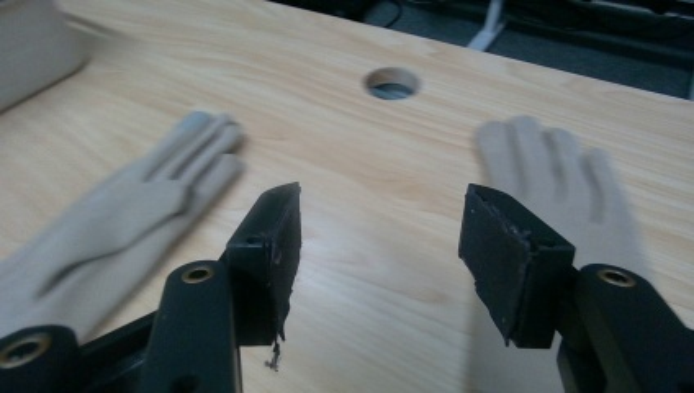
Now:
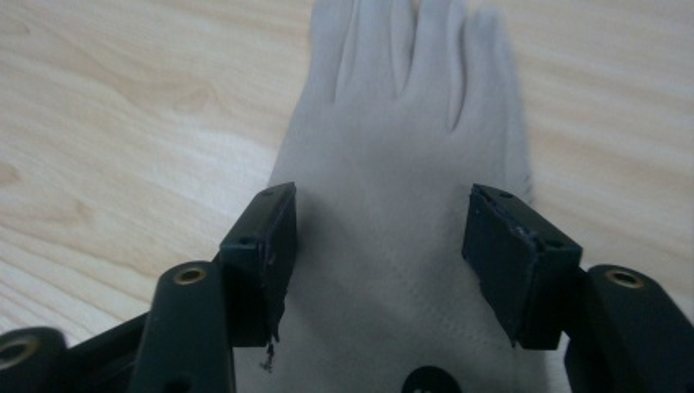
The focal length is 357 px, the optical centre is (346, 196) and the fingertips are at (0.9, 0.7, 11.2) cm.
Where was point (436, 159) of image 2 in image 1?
[583, 240]
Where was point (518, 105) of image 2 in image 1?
[631, 208]
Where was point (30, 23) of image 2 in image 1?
[282, 132]
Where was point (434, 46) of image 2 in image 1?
[572, 169]
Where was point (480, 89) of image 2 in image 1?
[610, 198]
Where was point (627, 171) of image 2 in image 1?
out of view
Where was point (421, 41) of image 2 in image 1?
[564, 165]
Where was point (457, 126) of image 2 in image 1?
[599, 220]
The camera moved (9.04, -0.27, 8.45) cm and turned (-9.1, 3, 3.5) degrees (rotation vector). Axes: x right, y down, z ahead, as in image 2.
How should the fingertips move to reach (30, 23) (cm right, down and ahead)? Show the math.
In image 1: (282, 132)
Lens distortion: small
Corrected for the turn = (282, 132) rotated by (9.1, -3, -3.5) degrees = (254, 75)
Parallax in x = 254 - 30 = 224 px
Pixels from centre = 254 - 346 = -92 px
Depth = (focal length * move right - pixels from centre * move ahead) / parallax = (357 * 9.04 - (-92) * 8.45) / 224 = (3227.28 - (-777.4)) / 224 = 4004.68 / 224 = 17.9 cm
Right of the camera ≈ -16.0 cm
Down from the camera ≈ -8.7 cm
Offset = (right, down, depth) - fingertips = (-16.0, -8.7, 17.9) - (0.9, 0.7, 11.2) = (-16.9, -9.4, 6.7) cm
Between the fingers? no
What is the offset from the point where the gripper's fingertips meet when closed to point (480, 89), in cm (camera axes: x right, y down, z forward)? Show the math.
In image 1: (610, 198)
Lens distortion: small
Corrected for the turn = (610, 198) rotated by (9.1, -3, -3.5) degrees = (584, 127)
Parallax in x = 584 - 480 = 104 px
Pixels from centre = 584 - 346 = 238 px
Depth = (focal length * move right - pixels from centre * move ahead) / parallax = (357 * 9.04 - 238 * 8.45) / 104 = (3227.28 - 2011.1) / 104 = 1216.18 / 104 = 11.7 cm
Right of the camera = (x - centre x) * depth / focal length = (480 - 346) * 11.7 / 357 = 4.4 cm
Down from the camera = (y - centre y) * depth / focal length = (89 - 196) * 11.7 / 357 = -3.5 cm
Offset = (right, down, depth) - fingertips = (4.4, -3.5, 11.7) - (0.9, 0.7, 11.2) = (3.5, -4.2, 0.5) cm
Between the fingers? no
